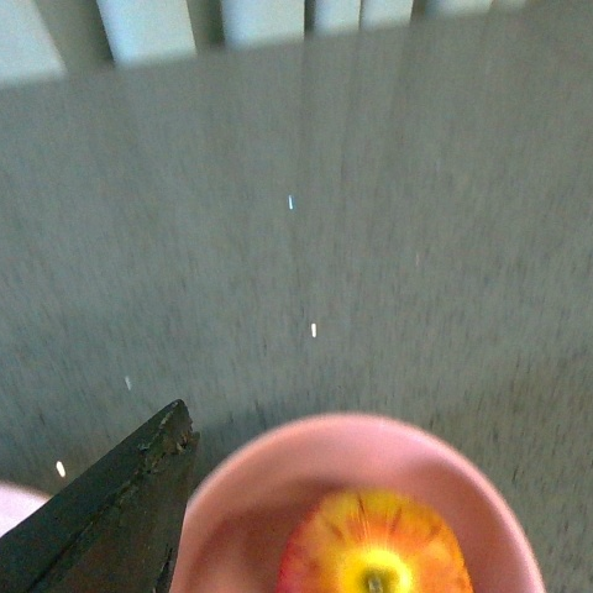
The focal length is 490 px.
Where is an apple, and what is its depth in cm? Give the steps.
Pixel: (366, 540)
Edges: (288, 541), (457, 541)
Size in pixels = 457 - 288 = 169 px
Real size ≈ 5.7 cm
Depth = focal length · real size / size in pixels = 490 · 5.7 / 169 = 16.5 cm
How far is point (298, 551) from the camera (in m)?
0.161
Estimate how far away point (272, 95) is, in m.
0.414
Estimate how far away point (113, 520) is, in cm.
7.1
